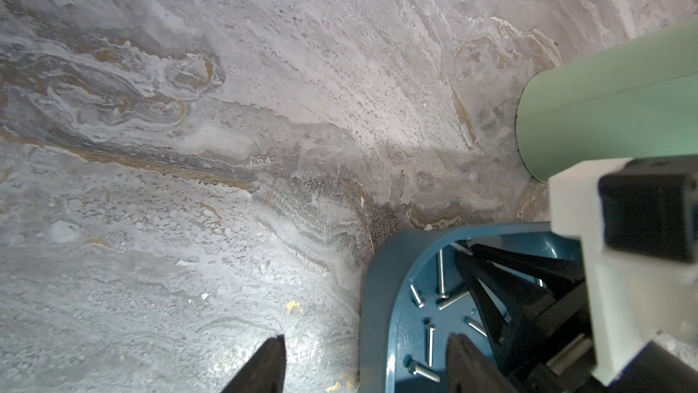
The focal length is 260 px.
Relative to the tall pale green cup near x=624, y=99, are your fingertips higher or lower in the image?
lower
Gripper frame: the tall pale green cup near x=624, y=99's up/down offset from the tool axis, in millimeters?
up: 65
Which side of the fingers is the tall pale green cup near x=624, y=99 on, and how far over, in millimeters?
right: 167
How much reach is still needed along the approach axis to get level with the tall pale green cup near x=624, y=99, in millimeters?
114
